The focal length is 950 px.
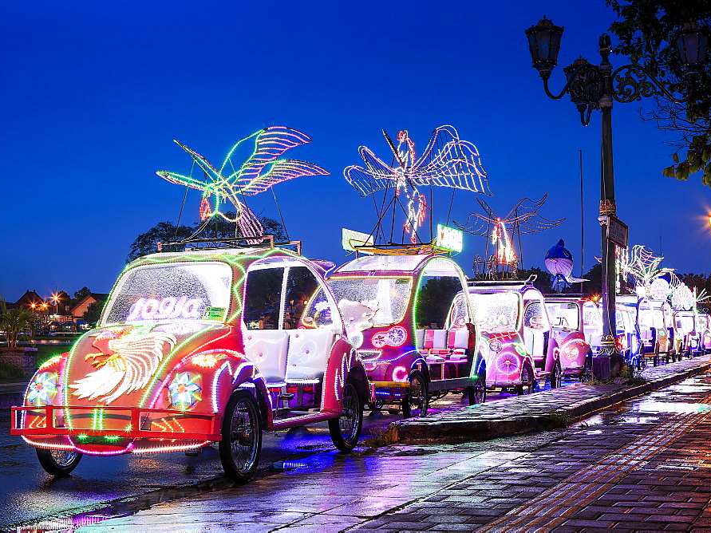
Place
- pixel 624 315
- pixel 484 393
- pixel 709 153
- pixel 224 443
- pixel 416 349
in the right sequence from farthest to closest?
pixel 624 315, pixel 484 393, pixel 416 349, pixel 709 153, pixel 224 443

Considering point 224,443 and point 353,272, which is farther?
point 353,272

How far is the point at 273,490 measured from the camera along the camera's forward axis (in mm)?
8424

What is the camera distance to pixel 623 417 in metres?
14.3

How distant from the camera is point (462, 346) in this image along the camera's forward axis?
16712 millimetres

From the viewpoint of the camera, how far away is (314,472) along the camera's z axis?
378 inches

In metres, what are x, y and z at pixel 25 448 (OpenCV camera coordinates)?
(-4.06, 2.25, 11.71)

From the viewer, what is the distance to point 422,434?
1200cm

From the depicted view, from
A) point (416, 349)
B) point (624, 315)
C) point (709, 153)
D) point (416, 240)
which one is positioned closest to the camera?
point (709, 153)

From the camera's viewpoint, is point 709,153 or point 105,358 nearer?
point 105,358

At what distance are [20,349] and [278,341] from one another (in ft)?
67.3

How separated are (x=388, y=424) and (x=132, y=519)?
7753mm

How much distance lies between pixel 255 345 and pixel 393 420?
16.0 feet

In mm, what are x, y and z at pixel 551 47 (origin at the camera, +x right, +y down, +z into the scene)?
(3381, -3773, 16257)

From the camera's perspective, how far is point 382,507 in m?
7.32

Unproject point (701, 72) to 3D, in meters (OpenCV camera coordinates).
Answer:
(4.49, -2.52, 12.20)

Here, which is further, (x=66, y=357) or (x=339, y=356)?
(x=339, y=356)

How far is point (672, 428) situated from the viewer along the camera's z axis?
1255 centimetres

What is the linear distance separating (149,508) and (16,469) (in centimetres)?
299

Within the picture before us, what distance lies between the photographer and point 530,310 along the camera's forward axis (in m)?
20.5

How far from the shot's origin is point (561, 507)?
23.4 ft

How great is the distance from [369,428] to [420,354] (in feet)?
5.53

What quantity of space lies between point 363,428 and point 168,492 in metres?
5.64
